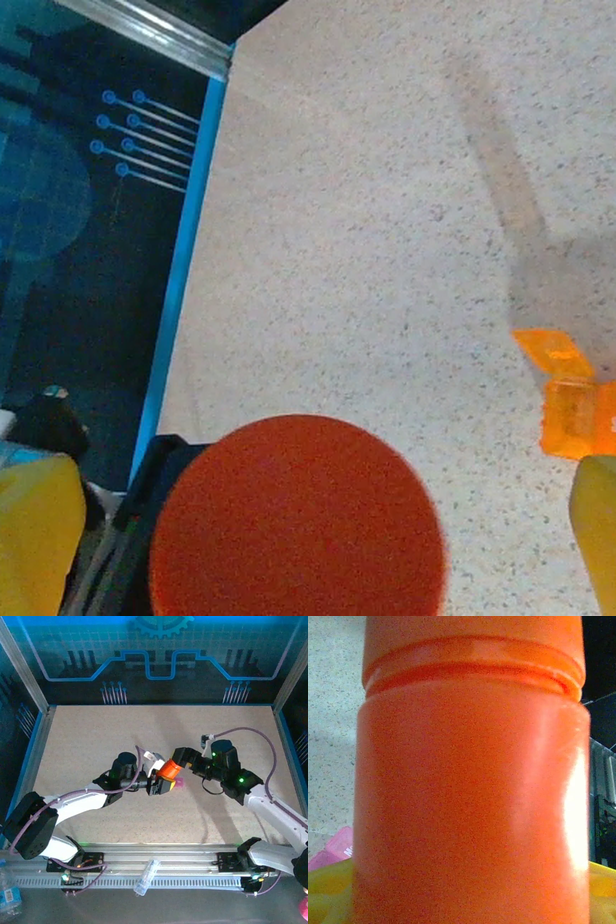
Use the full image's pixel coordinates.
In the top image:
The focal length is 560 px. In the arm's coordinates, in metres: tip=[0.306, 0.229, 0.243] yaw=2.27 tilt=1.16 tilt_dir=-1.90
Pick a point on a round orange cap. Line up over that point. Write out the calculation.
Round orange cap: pixel (299, 524)
Going straight down, the gripper lands at: (339, 488)
Offset right in the image ≈ -0.004 m
Offset up in the image ≈ -0.007 m
Image right, in the arm's axes = (cos(yaw), sin(yaw)) = (cos(2.27), sin(2.27)) = (-0.644, 0.765)
Image up, in the arm's axes = (-sin(yaw), cos(yaw)) = (-0.765, -0.644)
Move = offset right × image right + offset up × image up = -0.004 × (-0.644, 0.765) + (-0.007) × (-0.765, -0.644) = (0.008, 0.001) m
New position = tip + move = (0.306, 0.229) + (0.008, 0.001) = (0.314, 0.230) m
Length of the move = √(0.008² + 0.001²) = 0.008 m
Already lined up (within 0.02 m)? 0.008 < 0.02, so yes
